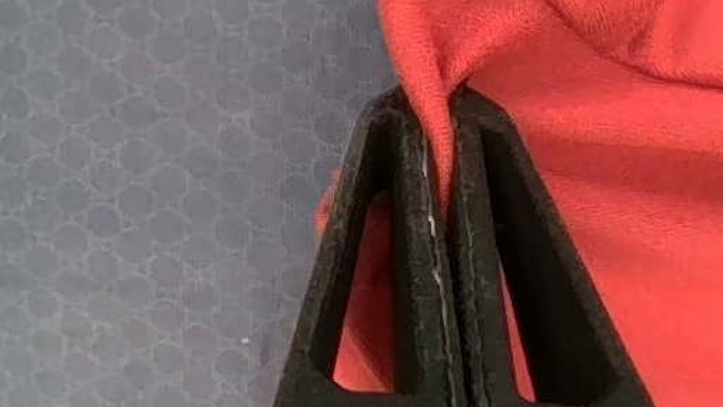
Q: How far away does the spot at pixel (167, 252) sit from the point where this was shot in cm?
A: 18.7 centimeters
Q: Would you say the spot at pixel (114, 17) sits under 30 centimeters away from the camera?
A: yes
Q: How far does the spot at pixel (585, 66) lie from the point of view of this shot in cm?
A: 15.6 centimeters
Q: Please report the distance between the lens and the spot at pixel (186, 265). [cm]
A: 18.7 centimeters
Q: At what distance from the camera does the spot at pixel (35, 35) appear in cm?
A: 18.8 centimeters
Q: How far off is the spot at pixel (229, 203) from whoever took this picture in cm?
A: 18.5 centimeters
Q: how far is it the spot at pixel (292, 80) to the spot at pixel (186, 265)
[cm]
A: 4.3 centimeters
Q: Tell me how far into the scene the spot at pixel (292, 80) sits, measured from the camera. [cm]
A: 18.4 centimeters
